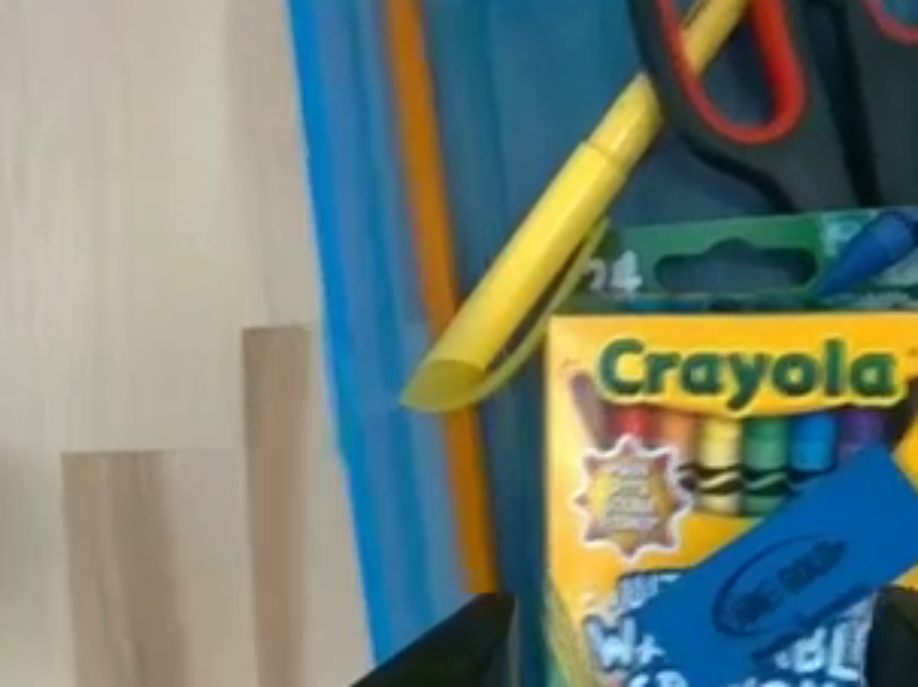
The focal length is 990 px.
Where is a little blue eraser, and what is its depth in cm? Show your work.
Location: (822, 558)
Edge pixels: (668, 655), (915, 491)
Size in pixels = √((915 - 668)² + (655 - 491)²) = 296 px
True size ≈ 5.1 cm
Distance = focal length × true size / size in pixels = 990 × 5.1 / 296 = 17.1 cm
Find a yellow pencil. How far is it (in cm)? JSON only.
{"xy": [549, 231], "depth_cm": 19.3}
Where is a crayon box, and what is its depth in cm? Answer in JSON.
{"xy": [625, 582], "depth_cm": 17.6}
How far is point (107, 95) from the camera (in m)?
0.213
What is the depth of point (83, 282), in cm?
21.6
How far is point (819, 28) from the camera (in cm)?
18.9
